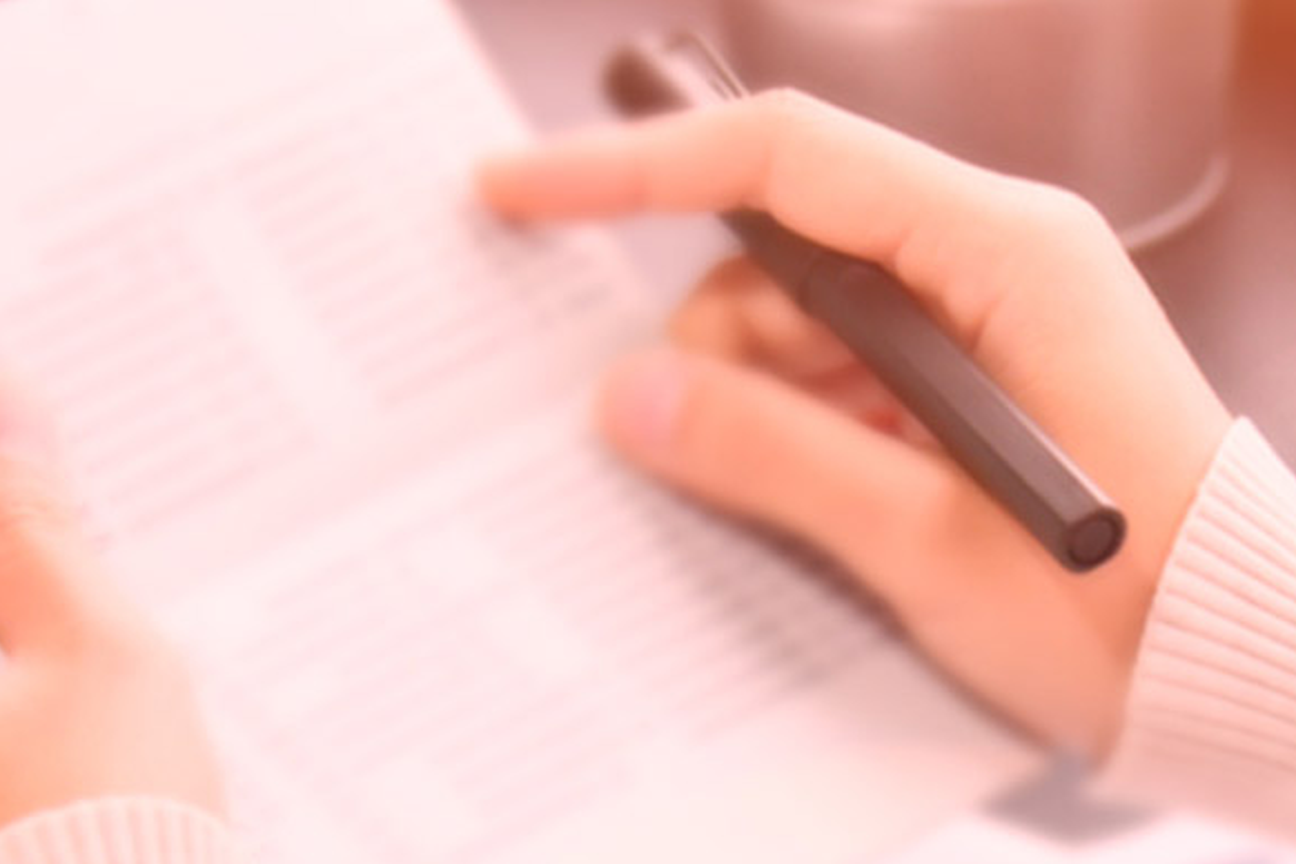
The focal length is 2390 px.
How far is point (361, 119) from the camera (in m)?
0.558
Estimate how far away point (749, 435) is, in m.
0.518
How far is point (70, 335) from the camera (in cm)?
52.3
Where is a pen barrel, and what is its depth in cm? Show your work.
Pixel: (889, 335)
Endpoints: (626, 50), (1103, 564)
Apparent size = √((1103 - 626)² + (564 - 50)²) = 701 px
Actual size ≈ 13.4 cm
Distance from the camera = focal length × actual size / apparent size = 2390 × 13.4 / 701 = 45.7 cm
